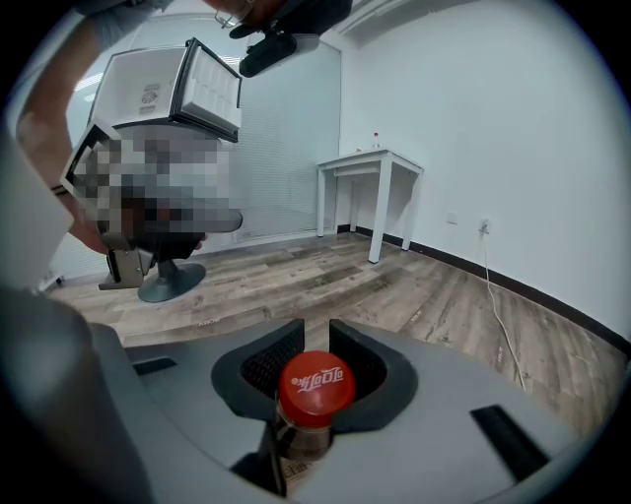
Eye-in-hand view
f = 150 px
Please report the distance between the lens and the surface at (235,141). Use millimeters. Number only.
665

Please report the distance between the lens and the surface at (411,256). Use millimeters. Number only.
1158

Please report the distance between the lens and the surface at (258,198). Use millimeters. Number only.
1205

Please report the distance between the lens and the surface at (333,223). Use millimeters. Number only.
1750

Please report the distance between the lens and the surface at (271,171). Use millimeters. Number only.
1194

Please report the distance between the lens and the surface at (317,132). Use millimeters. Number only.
1300

